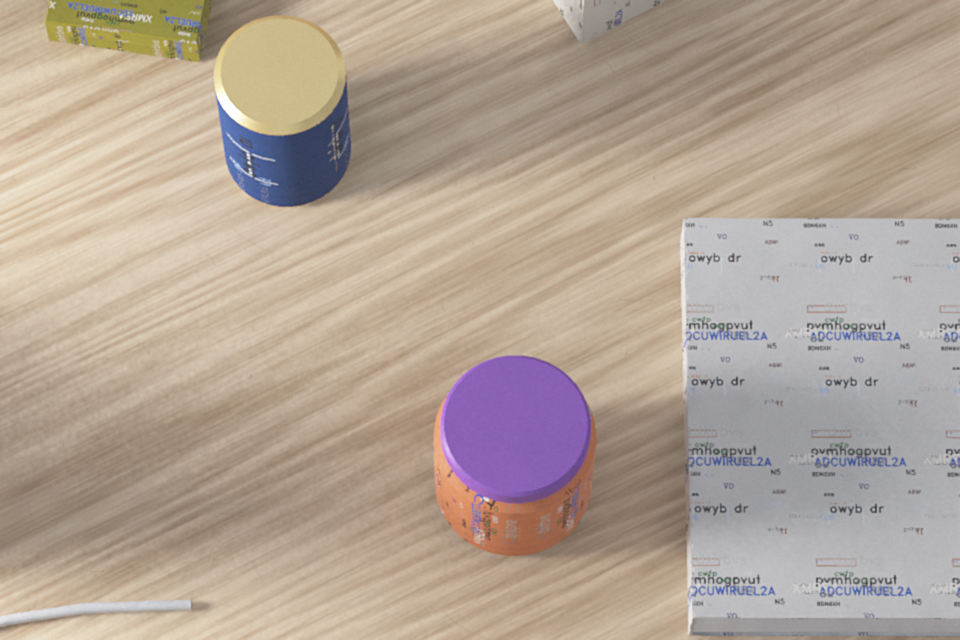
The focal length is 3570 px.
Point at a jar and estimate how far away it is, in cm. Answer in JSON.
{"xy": [514, 455], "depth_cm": 192.3}
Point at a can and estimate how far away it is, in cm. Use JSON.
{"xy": [283, 110], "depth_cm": 198.7}
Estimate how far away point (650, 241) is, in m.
2.079
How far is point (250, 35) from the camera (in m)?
2.004
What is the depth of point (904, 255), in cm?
203.8
